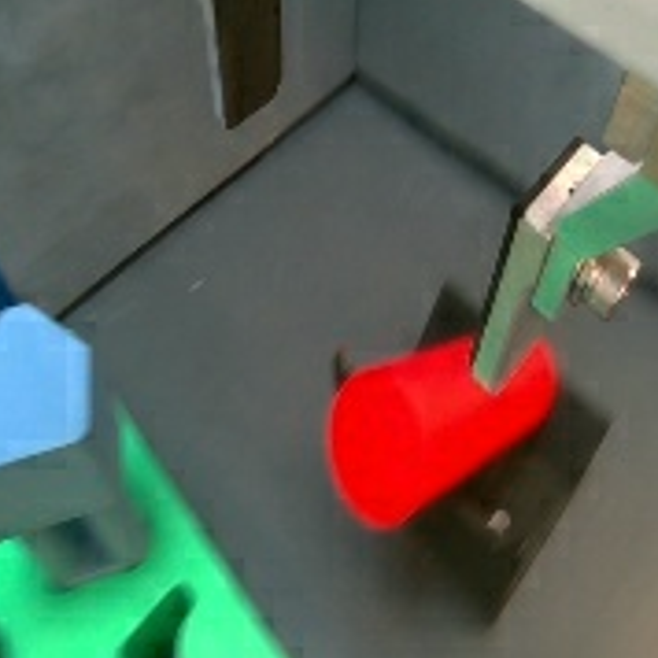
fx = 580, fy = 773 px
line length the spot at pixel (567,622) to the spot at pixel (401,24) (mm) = 396
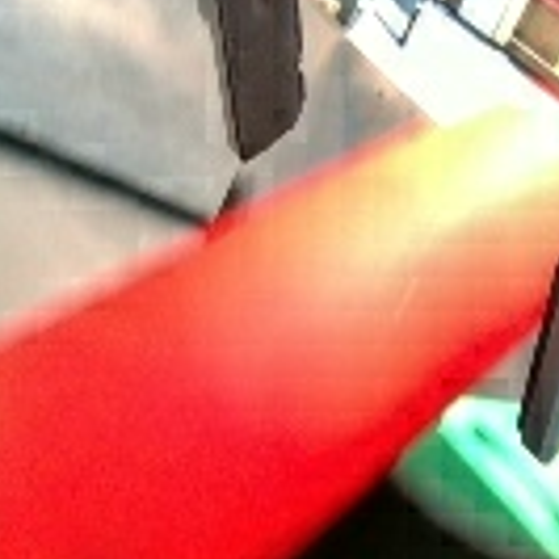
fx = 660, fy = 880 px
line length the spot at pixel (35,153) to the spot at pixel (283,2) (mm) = 217
